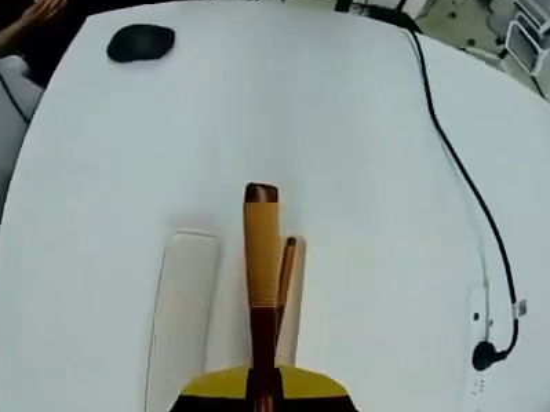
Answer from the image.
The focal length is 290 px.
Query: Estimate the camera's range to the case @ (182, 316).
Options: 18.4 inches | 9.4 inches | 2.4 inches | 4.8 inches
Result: 9.4 inches
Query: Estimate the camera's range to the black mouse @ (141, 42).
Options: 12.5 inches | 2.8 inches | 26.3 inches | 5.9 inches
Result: 12.5 inches
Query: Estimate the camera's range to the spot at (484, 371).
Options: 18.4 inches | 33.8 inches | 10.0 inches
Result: 10.0 inches
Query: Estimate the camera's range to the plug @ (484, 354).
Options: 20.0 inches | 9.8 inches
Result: 9.8 inches
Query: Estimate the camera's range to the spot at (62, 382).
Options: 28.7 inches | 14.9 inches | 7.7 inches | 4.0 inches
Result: 7.7 inches
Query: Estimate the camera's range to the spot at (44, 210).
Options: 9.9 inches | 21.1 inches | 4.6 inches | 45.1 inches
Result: 9.9 inches
